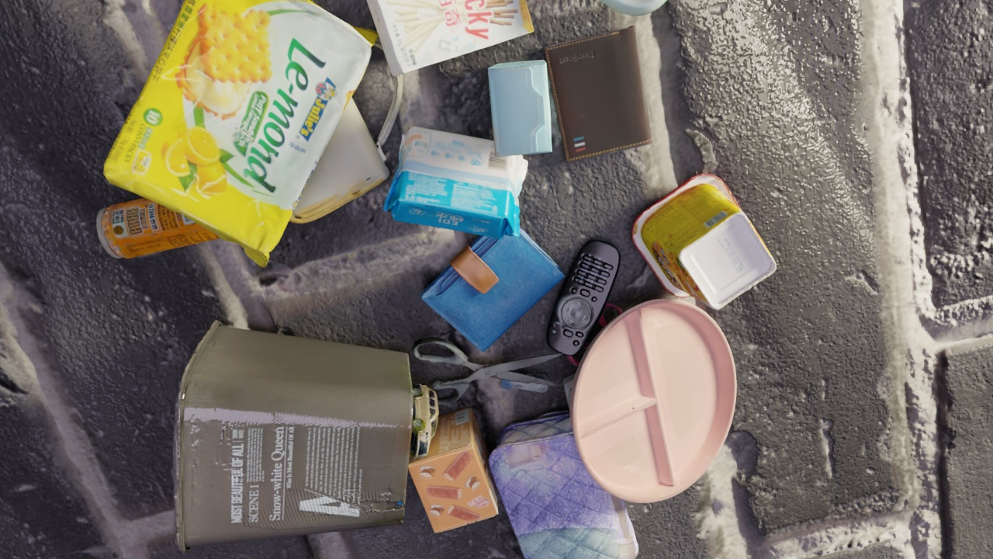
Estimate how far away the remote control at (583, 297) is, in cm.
80.0
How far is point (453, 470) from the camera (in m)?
0.784
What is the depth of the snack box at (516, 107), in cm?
66.6
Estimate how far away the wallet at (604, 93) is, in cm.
74.3
